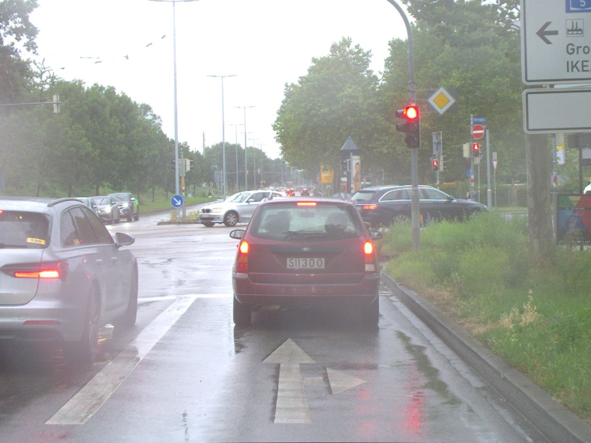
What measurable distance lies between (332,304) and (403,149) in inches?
80.5

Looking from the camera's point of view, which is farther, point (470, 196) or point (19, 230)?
point (470, 196)

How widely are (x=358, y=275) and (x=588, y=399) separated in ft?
19.5

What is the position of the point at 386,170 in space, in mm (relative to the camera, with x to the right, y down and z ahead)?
(1063, -592, 14723)

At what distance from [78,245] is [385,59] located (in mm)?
5410

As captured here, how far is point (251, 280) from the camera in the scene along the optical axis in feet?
45.3

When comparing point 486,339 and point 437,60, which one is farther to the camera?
point 437,60

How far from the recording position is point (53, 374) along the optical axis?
34.3 ft

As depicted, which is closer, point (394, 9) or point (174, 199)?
point (394, 9)

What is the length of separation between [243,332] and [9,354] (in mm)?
3905

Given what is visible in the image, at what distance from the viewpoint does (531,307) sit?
14082 mm

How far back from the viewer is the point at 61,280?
34.7 ft

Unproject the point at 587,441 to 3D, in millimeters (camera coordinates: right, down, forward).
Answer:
(1677, 1252, 7242)

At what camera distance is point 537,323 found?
12397 millimetres

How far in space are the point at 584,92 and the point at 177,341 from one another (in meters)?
5.37

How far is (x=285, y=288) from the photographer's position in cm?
1370

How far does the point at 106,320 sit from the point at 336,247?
3.13 meters

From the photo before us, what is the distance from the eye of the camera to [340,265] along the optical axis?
13671mm

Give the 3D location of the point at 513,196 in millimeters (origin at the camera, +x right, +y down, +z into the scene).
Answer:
(2514, -289, 14545)

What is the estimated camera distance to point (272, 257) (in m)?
13.8

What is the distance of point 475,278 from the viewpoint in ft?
54.3

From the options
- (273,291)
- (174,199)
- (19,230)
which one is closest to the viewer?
(19,230)

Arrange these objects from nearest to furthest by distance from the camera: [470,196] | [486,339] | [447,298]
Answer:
[486,339] < [470,196] < [447,298]
